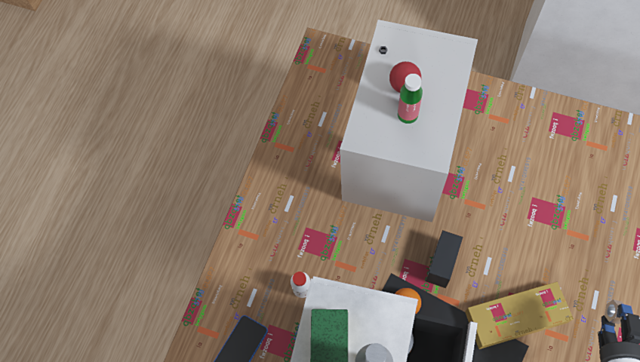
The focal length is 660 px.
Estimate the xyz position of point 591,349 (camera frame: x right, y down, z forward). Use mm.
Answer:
(594, 369, 1442)

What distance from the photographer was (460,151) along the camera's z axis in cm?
164.4

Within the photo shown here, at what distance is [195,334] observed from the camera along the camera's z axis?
4.899 feet

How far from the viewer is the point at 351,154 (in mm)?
1356

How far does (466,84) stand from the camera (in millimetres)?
1393

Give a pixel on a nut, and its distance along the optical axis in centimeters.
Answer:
(613, 311), 128.9 centimeters

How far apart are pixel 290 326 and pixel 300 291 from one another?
0.093 metres

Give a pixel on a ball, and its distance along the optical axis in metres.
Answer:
(401,73), 1.335 metres

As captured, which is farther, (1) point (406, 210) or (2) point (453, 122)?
(1) point (406, 210)

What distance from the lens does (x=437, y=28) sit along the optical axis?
251.9 cm

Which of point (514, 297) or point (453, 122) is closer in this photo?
point (453, 122)

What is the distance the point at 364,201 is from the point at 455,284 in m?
0.284

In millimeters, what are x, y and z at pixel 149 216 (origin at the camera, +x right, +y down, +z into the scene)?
(-584, 123, 2264)

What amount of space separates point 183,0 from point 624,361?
2.089 m

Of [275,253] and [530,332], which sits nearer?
[530,332]

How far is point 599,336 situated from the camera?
128.6 cm

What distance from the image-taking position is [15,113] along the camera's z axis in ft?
8.043

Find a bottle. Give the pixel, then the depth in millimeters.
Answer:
(300, 284), 1434 millimeters

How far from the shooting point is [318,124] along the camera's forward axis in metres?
1.693

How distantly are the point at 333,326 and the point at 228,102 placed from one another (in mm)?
1440
